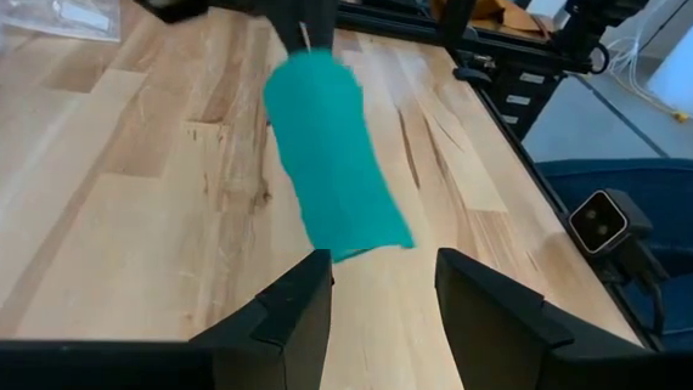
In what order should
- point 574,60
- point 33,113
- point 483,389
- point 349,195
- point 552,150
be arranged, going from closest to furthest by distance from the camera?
1. point 483,389
2. point 349,195
3. point 33,113
4. point 574,60
5. point 552,150

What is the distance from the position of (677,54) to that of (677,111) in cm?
46.5

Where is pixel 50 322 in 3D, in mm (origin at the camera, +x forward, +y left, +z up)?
(220, 171, -74)

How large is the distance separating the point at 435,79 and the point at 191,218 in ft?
1.479

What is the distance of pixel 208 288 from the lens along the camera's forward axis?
0.260m

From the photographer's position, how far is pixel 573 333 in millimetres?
61

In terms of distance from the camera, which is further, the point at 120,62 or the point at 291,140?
the point at 120,62

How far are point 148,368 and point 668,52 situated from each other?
458.9 cm

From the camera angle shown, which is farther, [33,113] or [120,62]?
[120,62]

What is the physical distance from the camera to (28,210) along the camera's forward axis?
0.272 meters

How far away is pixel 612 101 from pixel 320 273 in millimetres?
3936

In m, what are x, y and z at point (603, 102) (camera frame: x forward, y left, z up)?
(3.195, -2.070, 0.744)

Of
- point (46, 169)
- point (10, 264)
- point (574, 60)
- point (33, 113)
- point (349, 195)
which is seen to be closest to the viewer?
point (349, 195)

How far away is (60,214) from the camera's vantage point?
27.6 centimetres

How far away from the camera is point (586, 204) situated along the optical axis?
0.374 m

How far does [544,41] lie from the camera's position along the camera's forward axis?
2.646 ft

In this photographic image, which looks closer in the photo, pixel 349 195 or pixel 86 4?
pixel 349 195

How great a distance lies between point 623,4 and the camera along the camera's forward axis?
2.275 ft

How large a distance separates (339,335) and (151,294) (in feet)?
0.408

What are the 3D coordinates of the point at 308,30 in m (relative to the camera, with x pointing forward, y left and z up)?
(0.214, 0.021, 0.089)

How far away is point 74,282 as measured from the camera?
241mm

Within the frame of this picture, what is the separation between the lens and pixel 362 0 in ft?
2.503

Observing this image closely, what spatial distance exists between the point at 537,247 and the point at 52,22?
0.598 m
